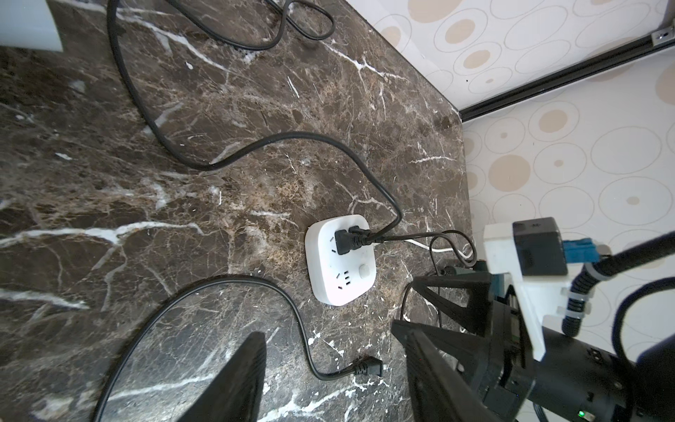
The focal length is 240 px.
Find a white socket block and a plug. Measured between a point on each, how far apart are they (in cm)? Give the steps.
White socket block: at (341, 274), depth ≈ 28.6 cm
Plug: at (369, 366), depth ≈ 32.0 cm
Difference in the image plane ≈ 13.2 cm
Depth difference = 32.0 - 28.6 = 3.4 cm
Total distance = √(difference in the image plane² + depth difference²) = √(13.2² + 3.4²) = 13.6 cm
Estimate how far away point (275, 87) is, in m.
0.285
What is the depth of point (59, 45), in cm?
13.8
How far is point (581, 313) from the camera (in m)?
0.181
